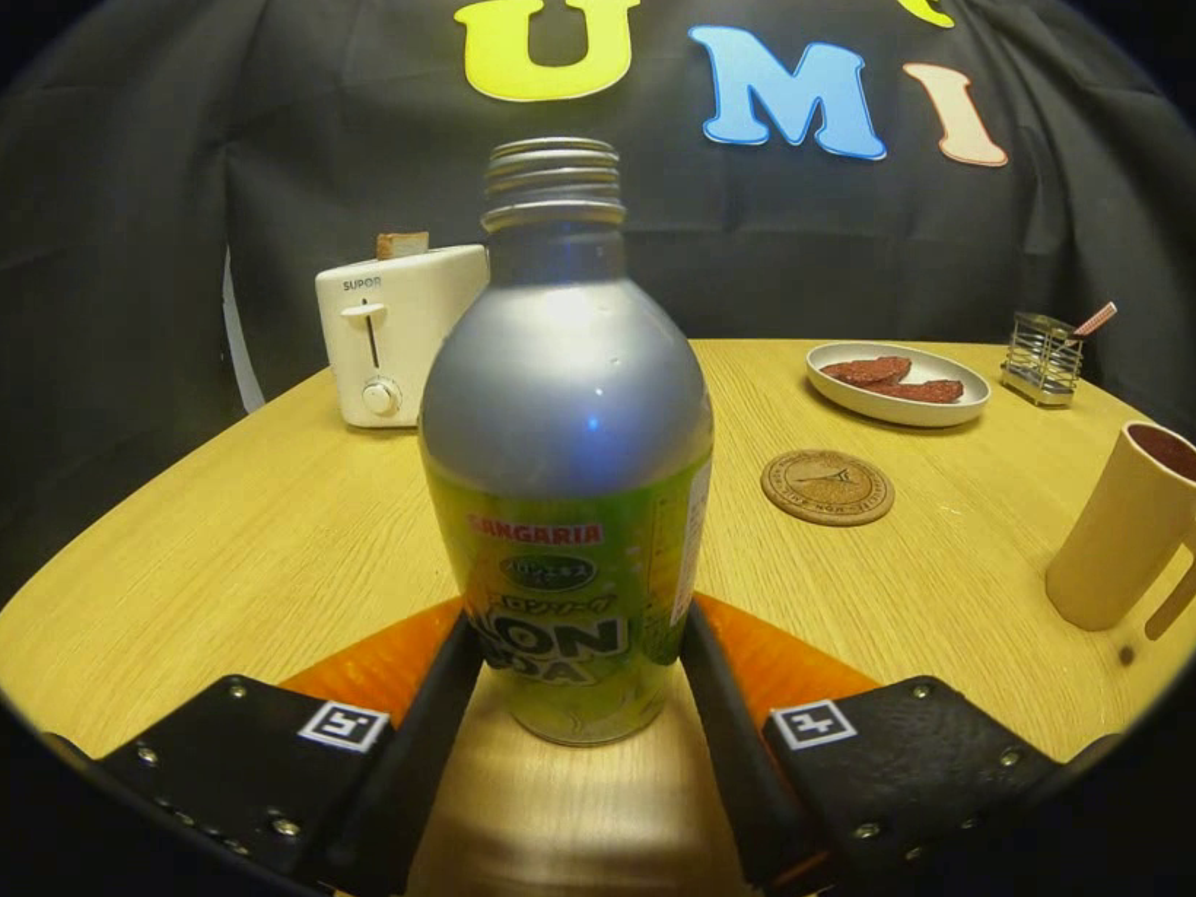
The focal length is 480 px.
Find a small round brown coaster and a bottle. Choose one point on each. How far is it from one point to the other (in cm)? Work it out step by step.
Small round brown coaster: at (826, 486), depth ~ 26.9 cm
Bottle: at (566, 409), depth ~ 8.0 cm
Difference across the image ~ 16.2 cm
Depth difference = 26.9 - 8.0 = 18.9 cm
Straight-line distance = sqrt(difference across the image**2 + depth difference**2) = sqrt(16.2**2 + 18.9**2) = 24.9 cm
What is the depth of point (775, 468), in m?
0.297
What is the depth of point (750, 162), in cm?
61.4
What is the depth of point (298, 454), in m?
0.363
